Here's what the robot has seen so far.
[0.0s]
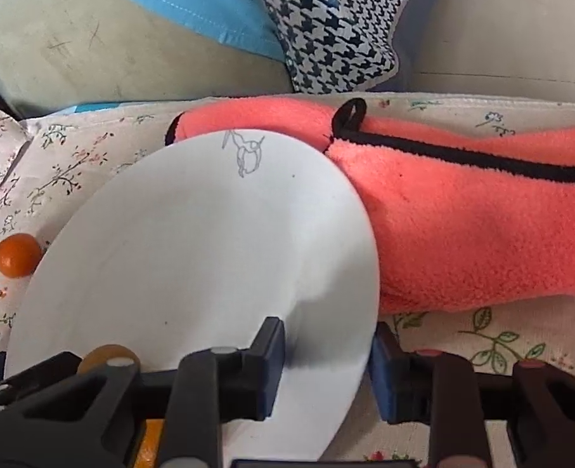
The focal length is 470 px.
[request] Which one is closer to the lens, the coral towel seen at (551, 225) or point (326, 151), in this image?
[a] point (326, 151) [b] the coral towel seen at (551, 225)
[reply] b
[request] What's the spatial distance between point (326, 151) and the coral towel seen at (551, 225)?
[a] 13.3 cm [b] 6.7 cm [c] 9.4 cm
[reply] c
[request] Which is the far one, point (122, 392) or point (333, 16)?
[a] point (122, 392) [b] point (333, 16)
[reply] b
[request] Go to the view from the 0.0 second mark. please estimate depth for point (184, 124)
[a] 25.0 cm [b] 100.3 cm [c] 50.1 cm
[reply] a
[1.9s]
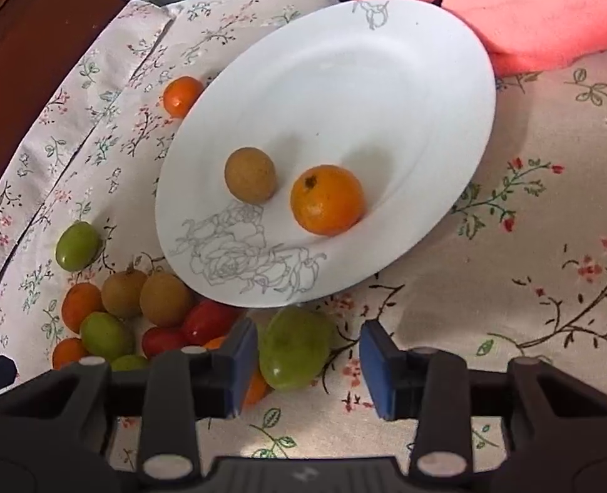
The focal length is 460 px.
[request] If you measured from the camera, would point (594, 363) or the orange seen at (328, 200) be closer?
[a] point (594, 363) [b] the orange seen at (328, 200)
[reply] a
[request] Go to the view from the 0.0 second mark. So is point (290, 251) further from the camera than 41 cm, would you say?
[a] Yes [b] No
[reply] b
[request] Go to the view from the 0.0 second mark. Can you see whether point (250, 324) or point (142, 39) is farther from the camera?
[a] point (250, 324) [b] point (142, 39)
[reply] b
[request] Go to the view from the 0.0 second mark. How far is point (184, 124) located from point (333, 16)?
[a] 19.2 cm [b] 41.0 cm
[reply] a
